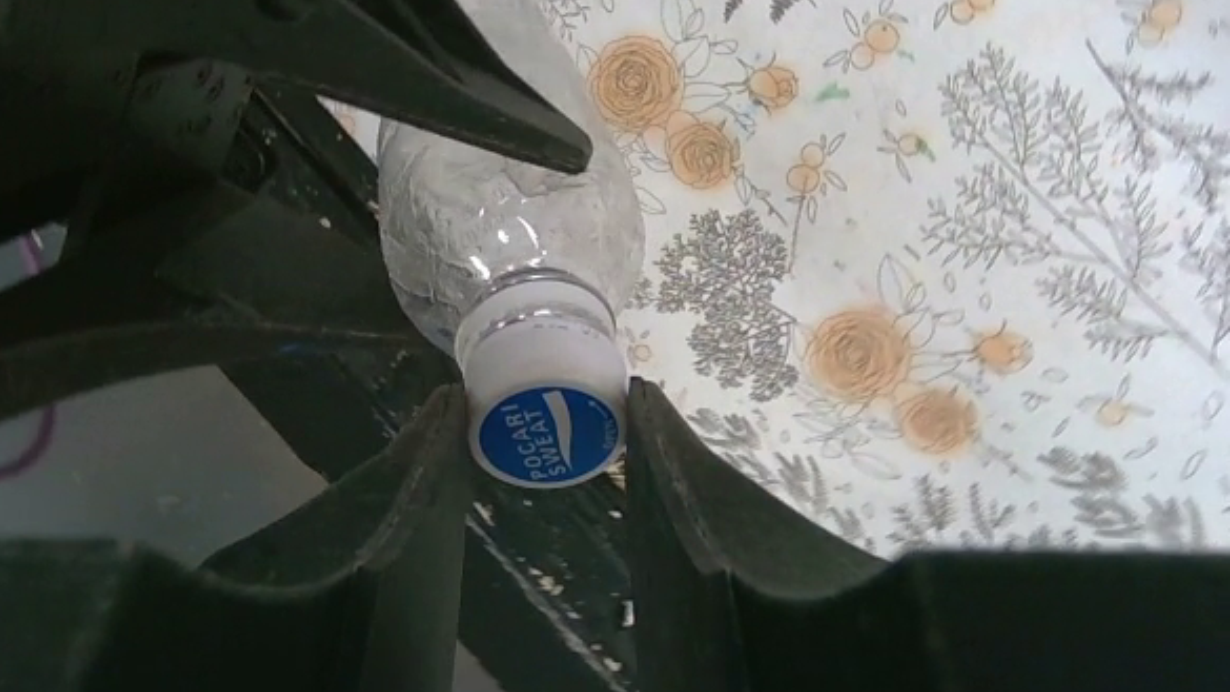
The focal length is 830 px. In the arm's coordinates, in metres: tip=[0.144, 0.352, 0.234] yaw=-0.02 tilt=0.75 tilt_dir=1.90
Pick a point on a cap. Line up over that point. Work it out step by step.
Cap: at (545, 371)
Where the gripper would land: (550, 401)
Offset right in the image ≈ 0.002 m
Offset up in the image ≈ 0.008 m
Image right, in the arm's axes = (cos(yaw), sin(yaw)) = (cos(-0.02), sin(-0.02)) = (1.000, -0.020)
Image up, in the arm's axes = (-sin(yaw), cos(yaw)) = (0.020, 1.000)
Move = offset right × image right + offset up × image up = 0.002 × (1.000, -0.020) + 0.008 × (0.020, 1.000) = (0.002, 0.008) m
Goal = tip + move = (0.144, 0.352) + (0.002, 0.008) = (0.146, 0.360) m
Distance to move = √(0.002² + 0.008²) = 0.008 m
Lined up before the move (within 0.02 m)? 0.008 < 0.02, so yes
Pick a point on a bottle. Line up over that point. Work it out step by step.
Bottle: at (511, 259)
Where the gripper would land: (550, 401)
Offset right in the image ≈ -0.014 m
Offset up in the image ≈ 0.023 m
Image right, in the arm's axes = (cos(yaw), sin(yaw)) = (cos(-0.02), sin(-0.02)) = (1.000, -0.020)
Image up, in the arm's axes = (-sin(yaw), cos(yaw)) = (0.020, 1.000)
Move = offset right × image right + offset up × image up = -0.014 × (1.000, -0.020) + 0.023 × (0.020, 1.000) = (-0.014, 0.023) m
Goal = tip + move = (0.144, 0.352) + (-0.014, 0.023) = (0.130, 0.375) m
Distance to move = √((-0.014)² + 0.023²) = 0.027 m
Lined up before the move (within 0.02 m)? 0.027 ≥ 0.02, so no
